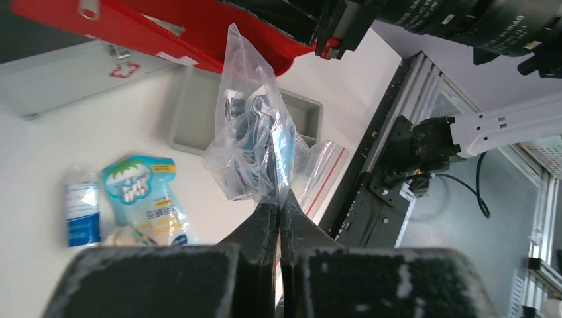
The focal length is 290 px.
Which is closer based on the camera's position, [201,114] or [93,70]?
[93,70]

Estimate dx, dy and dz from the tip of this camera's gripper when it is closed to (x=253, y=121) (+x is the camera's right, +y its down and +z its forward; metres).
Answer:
(-0.011, -0.035, -0.025)

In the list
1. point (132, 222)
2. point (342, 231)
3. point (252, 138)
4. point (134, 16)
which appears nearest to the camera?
point (252, 138)

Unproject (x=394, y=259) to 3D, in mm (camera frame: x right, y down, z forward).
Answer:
(13, 11, 33)

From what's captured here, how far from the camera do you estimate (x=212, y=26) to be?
0.21 metres

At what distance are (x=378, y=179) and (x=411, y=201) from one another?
0.317 ft

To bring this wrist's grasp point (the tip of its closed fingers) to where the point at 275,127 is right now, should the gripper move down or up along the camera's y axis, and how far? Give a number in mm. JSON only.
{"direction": "up", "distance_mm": 32}

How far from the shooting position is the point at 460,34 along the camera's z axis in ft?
0.55

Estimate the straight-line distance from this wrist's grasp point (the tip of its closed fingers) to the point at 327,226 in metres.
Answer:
0.37

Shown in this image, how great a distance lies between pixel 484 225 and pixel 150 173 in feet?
2.37

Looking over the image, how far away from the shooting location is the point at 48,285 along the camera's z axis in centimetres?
32.8

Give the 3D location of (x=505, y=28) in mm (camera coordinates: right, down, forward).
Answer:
(125, -75, 159)

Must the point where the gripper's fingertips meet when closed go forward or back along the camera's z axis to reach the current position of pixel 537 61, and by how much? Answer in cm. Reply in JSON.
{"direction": "forward", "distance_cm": 3.9}

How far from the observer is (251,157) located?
0.12 meters

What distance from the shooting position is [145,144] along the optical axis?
0.41 metres

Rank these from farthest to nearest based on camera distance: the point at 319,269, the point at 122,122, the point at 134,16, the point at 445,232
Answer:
the point at 445,232, the point at 122,122, the point at 134,16, the point at 319,269

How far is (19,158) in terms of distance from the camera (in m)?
0.34

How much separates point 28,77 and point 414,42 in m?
0.74

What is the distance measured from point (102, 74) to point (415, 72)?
0.64 metres

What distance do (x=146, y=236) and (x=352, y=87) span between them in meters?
0.47

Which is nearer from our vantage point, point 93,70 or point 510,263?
point 93,70

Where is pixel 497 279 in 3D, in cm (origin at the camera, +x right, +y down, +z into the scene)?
(48.3, 26.8, 63.8)

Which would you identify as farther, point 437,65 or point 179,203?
point 437,65

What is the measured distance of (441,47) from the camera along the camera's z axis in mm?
677

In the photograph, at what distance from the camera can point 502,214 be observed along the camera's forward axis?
701 mm

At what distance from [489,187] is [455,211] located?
155 mm

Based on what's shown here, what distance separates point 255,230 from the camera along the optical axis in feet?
0.29
